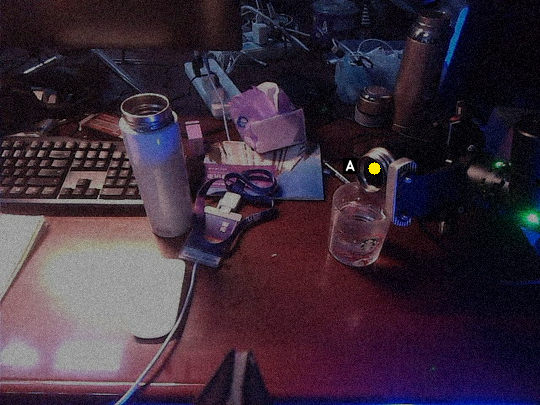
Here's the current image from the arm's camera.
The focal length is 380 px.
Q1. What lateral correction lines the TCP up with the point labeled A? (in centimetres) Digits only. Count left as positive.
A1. -12.0

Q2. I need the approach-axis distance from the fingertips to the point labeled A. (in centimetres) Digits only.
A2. 34.6

